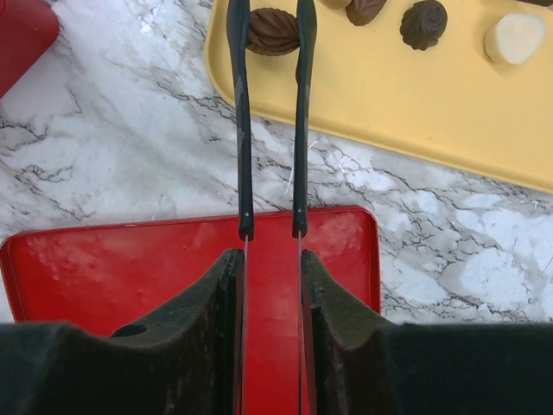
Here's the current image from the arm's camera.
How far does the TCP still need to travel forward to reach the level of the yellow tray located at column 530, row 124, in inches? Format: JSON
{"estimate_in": 5.4}
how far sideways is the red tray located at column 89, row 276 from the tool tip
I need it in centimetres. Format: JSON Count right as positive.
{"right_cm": -12.8}
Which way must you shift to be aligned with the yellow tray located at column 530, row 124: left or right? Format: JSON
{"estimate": "right"}
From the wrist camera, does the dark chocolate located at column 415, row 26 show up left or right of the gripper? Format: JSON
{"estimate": "right"}
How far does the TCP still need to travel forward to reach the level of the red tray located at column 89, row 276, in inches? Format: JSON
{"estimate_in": 1.8}
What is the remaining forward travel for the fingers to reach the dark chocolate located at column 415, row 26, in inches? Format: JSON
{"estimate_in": 6.1}
